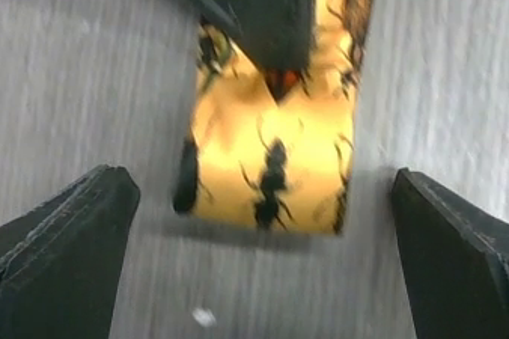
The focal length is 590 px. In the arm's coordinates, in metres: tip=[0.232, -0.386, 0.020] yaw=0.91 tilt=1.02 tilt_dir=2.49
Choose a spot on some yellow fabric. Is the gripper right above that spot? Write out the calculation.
Yellow fabric: at (271, 158)
Where the gripper would land: (262, 185)
Gap right in the image ≈ 0.002 m
Gap up in the image ≈ 0.005 m
Image right, in the arm's axes = (cos(yaw), sin(yaw)) = (cos(0.91), sin(0.91)) = (0.614, 0.790)
Image up, in the arm's axes = (-sin(yaw), cos(yaw)) = (-0.790, 0.614)
Move = gap right * image right + gap up * image up = 0.002 * (0.614, 0.790) + 0.005 * (-0.790, 0.614) = (-0.003, 0.005) m
New position = tip + move = (0.232, -0.386) + (-0.003, 0.005) = (0.229, -0.381) m
Distance to move = sqrt((-0.003)^2 + 0.005^2) = 0.006 m
Lined up (within 0.02 m)? 0.006 < 0.02, so yes
